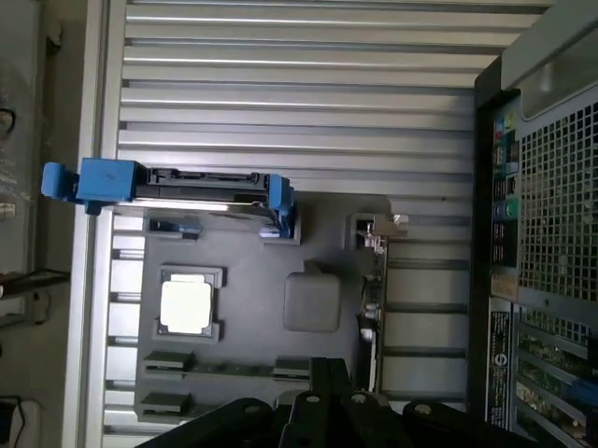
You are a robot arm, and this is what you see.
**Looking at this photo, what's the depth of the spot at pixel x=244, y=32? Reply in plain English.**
Maybe 13.6 inches.

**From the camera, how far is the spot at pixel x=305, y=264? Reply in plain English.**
Depth: 12.8 inches.

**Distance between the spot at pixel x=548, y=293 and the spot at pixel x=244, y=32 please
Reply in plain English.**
It comes to 13.0 inches.

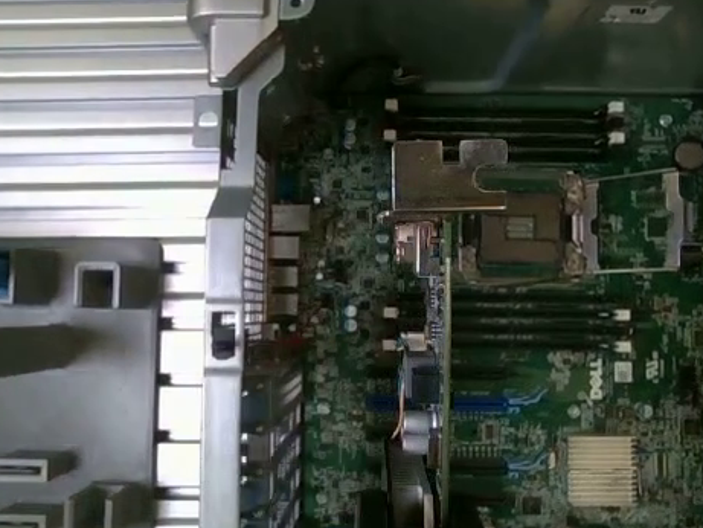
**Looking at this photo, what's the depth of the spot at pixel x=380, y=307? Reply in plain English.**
Maybe 15.6 inches.

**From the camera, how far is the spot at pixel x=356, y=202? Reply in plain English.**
Depth: 16.0 inches.

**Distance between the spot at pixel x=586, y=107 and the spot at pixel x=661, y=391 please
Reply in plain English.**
It comes to 7.6 inches.

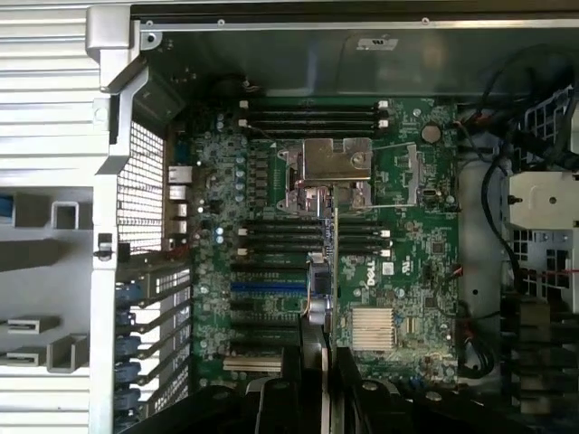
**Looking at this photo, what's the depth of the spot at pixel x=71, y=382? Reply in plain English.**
Maybe 16.1 inches.

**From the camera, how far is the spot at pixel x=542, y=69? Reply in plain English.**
Depth: 11.7 inches.

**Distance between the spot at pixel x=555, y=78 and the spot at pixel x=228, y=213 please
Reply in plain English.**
It comes to 13.1 inches.

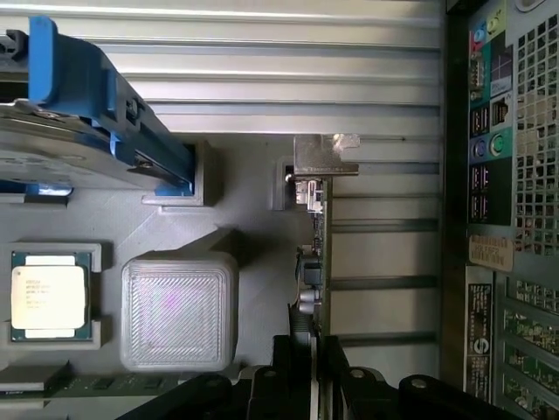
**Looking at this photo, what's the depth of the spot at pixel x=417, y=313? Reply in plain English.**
Maybe 9.4 inches.

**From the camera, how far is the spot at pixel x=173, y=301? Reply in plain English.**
Depth: 3.3 inches.

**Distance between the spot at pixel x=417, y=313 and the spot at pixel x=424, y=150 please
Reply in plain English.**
It comes to 4.5 inches.

